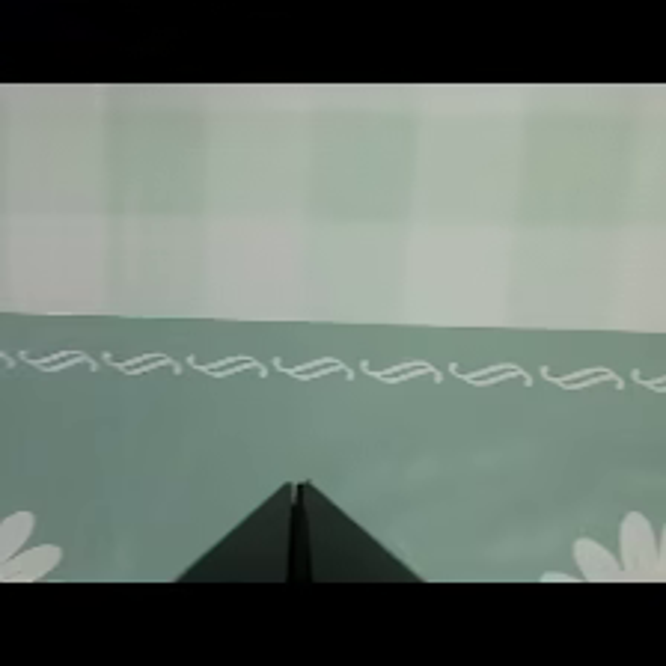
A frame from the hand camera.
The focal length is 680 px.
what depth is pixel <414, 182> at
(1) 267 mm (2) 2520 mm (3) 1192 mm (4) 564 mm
1
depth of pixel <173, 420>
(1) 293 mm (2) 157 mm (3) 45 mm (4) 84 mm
1
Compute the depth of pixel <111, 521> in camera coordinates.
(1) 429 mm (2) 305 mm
2
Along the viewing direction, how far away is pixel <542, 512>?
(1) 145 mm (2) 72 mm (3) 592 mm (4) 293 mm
4
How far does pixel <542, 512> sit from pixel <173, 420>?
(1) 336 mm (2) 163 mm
2
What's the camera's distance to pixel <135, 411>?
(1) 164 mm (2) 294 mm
2
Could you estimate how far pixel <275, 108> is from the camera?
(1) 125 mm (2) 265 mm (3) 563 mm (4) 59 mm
2
